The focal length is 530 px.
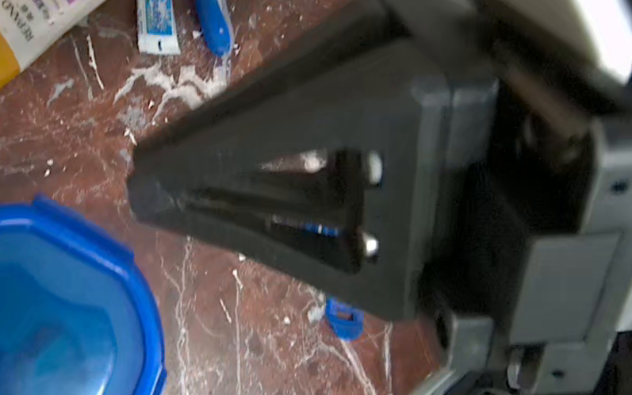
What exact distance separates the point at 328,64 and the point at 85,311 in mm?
93

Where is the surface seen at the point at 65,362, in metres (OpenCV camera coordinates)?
(-0.068, 0.043, 0.136)

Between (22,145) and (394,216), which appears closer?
(394,216)

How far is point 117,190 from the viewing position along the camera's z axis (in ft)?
0.992

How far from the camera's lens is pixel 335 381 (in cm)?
40.4

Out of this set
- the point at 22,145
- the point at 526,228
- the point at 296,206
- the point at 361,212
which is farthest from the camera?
the point at 22,145

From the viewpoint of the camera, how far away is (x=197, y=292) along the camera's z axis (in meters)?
0.334

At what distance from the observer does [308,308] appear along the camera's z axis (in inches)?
15.56

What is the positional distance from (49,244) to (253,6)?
0.959 feet

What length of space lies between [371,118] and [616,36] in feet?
0.143

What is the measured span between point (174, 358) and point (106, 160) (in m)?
0.119

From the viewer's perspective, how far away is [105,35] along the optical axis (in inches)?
12.02

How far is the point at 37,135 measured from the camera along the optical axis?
0.270 m

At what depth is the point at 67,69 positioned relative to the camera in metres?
0.287

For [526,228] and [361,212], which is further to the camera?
[361,212]

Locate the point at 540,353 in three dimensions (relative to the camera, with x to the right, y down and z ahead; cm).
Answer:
(4.4, 3.0, 13.4)

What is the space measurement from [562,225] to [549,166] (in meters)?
0.011

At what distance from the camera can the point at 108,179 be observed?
29.8 cm

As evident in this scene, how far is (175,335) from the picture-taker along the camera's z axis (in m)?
0.320

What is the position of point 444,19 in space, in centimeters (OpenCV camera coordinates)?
(2.8, -4.0, 14.1)

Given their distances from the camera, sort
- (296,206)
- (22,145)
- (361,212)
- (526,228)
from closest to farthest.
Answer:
(526,228)
(361,212)
(296,206)
(22,145)

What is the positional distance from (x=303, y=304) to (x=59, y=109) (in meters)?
0.209

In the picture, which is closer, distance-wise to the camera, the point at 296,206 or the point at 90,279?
the point at 90,279
